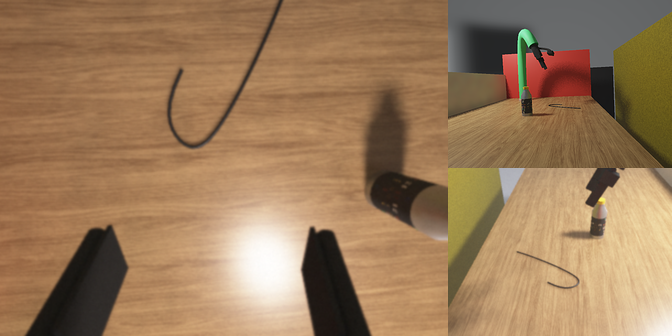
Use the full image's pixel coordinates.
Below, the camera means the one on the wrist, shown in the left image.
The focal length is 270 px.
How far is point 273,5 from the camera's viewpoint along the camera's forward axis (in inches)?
13.26

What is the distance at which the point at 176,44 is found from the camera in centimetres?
34.0

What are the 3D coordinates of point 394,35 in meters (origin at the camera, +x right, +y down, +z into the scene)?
(0.224, -0.174, 0.349)

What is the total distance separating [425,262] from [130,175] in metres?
0.460

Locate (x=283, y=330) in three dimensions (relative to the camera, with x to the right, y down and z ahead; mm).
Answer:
(92, 253, 418)

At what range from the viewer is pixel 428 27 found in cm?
35.0

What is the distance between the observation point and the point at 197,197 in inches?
14.75

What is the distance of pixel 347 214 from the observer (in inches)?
15.34

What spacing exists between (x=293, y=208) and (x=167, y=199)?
17.6cm

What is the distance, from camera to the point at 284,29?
0.342m

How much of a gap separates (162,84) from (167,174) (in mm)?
116

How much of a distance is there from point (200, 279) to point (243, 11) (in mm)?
364

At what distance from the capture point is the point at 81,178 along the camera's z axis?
1.190 ft

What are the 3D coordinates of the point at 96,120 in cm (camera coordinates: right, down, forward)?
(-16.1, -6.0, 35.1)

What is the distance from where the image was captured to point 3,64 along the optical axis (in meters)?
0.336

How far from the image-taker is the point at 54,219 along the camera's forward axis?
0.371 m
